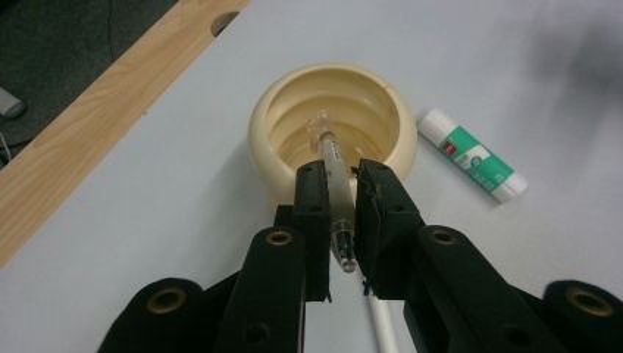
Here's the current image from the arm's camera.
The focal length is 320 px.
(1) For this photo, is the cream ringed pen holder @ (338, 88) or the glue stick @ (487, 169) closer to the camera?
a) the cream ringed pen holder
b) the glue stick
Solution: a
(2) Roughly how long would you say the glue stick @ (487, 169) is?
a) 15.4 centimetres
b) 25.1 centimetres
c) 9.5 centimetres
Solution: c
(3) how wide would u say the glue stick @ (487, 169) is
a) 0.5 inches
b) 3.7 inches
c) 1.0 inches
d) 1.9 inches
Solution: c
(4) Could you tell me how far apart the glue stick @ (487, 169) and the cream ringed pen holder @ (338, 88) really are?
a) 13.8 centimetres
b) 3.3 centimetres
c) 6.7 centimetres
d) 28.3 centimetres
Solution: a
